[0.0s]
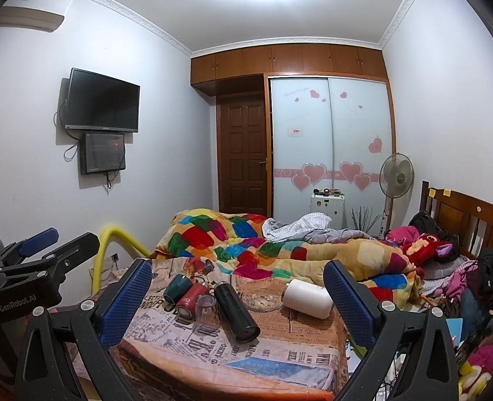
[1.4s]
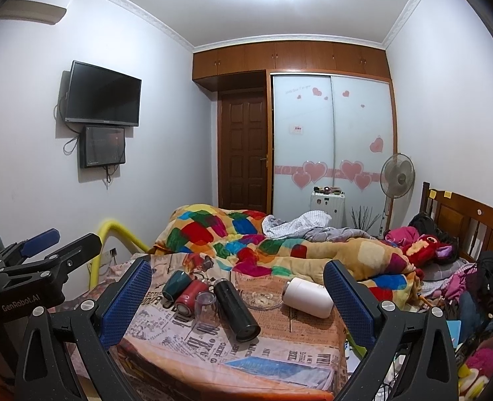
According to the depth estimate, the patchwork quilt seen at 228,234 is 1.19 m from the camera.
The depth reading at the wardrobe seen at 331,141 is 2.10 m.
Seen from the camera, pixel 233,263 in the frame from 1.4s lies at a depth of 0.95 m.
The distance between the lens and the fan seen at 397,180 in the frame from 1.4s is 1.50 m.
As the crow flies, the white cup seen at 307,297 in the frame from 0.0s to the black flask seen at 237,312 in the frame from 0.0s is 0.18 m.
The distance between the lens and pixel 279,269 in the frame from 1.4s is 0.85 m.
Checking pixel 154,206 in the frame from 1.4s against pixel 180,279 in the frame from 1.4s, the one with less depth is pixel 180,279 in the frame from 1.4s.
